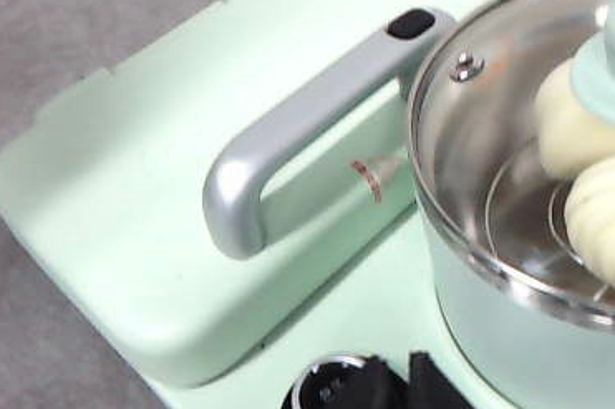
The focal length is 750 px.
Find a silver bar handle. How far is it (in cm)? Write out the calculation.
Pixel: (390, 55)
Endpoints: (213, 234), (404, 12)
Size in the image = √((404 - 213)² + (234 - 12)²) = 293 px
Physical size ≈ 12.4 cm
Depth = focal length · physical size / size in the image = 750 · 12.4 / 293 = 31.7 cm
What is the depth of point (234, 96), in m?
0.360
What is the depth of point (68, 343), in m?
0.386
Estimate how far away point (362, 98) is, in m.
0.300
